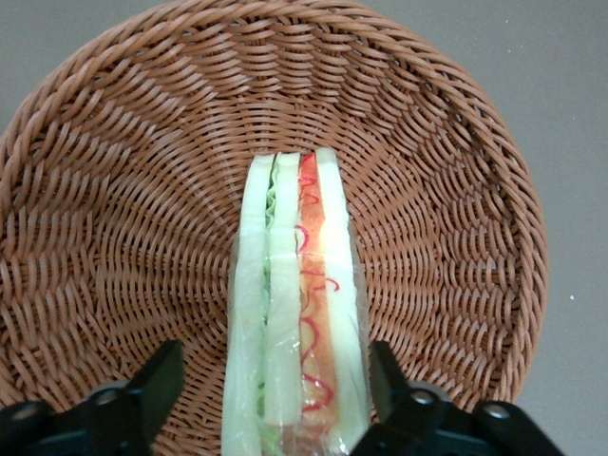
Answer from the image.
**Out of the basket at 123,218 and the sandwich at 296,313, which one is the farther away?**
The basket

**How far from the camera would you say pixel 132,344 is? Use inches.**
8.8 in

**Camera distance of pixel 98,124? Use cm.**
19.3 cm

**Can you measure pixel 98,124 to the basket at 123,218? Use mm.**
55 mm

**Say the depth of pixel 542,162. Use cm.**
25.2 cm

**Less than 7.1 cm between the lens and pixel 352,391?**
No

